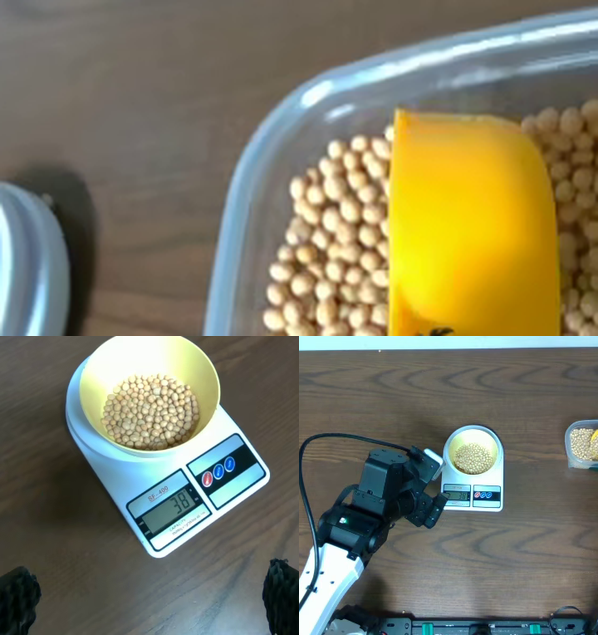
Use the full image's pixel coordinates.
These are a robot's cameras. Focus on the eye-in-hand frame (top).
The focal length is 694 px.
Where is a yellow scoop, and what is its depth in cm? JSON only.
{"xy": [473, 262], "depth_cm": 12.2}
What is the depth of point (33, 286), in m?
0.311
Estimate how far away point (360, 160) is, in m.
0.212
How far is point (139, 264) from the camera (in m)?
0.321
